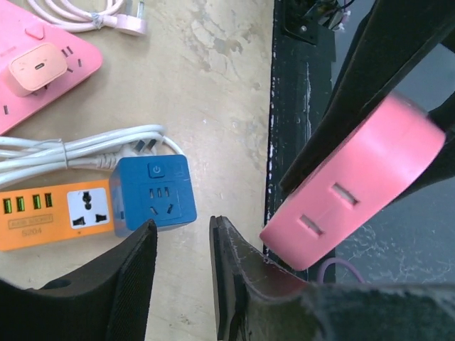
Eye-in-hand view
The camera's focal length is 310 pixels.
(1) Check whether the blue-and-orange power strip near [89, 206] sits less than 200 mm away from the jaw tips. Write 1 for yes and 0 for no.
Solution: 1
